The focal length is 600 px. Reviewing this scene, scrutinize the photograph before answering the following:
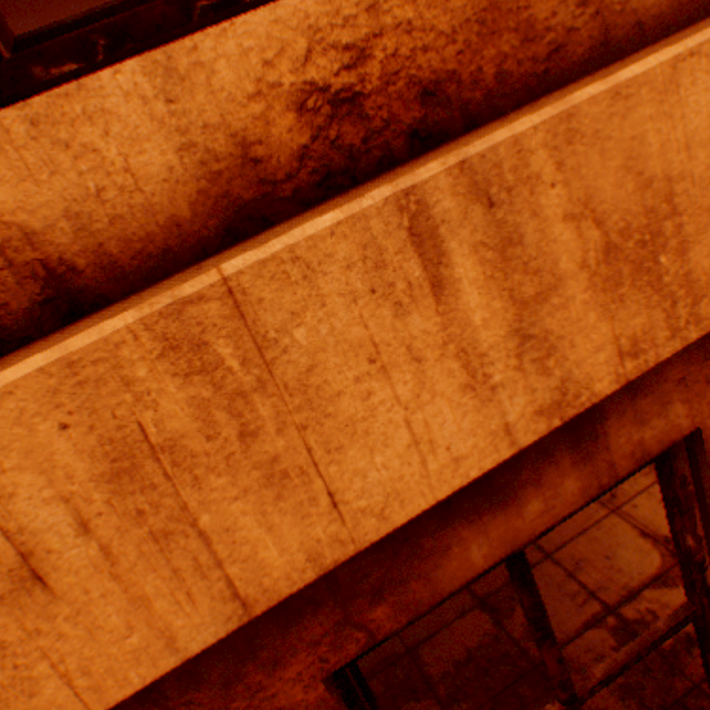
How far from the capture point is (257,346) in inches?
43.3

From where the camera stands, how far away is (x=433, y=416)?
4.22ft

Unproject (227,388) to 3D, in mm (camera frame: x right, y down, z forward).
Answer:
(-235, 57, 1101)

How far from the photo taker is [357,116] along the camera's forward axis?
1179 mm

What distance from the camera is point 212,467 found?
3.72 ft

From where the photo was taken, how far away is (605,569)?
3.91m

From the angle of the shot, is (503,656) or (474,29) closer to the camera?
(474,29)

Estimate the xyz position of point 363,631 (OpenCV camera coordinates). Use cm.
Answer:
(2, 68, 155)

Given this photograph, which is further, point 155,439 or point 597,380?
point 597,380

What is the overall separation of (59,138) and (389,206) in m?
0.59

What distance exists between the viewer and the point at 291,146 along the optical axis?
1148 mm

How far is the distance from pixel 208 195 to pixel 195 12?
0.33 meters

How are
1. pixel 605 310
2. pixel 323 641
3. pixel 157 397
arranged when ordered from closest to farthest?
pixel 157 397 → pixel 605 310 → pixel 323 641

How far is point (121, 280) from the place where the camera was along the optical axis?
110cm

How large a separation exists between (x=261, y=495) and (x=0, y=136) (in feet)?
2.58

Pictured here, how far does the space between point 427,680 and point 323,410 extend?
3.14 meters

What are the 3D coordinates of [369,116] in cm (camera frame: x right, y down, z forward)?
(3, -48, 119)

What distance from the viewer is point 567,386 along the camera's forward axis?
4.60 feet

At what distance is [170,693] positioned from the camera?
1397 millimetres

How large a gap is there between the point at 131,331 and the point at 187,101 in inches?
16.9

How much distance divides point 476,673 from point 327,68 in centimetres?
354

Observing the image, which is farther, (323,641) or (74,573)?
(323,641)

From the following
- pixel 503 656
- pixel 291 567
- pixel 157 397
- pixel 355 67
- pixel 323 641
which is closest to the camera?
pixel 157 397
